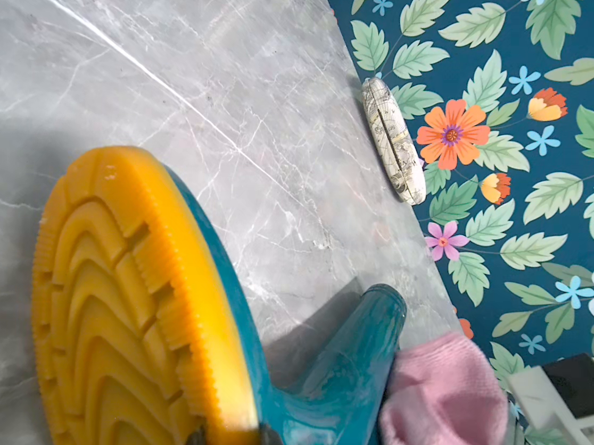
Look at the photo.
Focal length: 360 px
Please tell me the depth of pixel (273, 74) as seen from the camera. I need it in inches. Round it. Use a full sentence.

The camera is separated from pixel (273, 74) by 12 in.

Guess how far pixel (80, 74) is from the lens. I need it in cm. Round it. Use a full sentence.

Along the camera's viewing axis, pixel (80, 74) is 16 cm out.

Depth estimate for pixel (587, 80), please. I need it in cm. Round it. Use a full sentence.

The camera sees pixel (587, 80) at a depth of 50 cm.

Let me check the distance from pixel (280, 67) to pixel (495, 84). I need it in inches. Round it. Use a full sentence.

The straight-line distance between pixel (280, 67) and pixel (495, 84) is 14 in.

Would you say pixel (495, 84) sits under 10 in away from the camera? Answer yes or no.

No

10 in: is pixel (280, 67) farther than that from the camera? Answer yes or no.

Yes

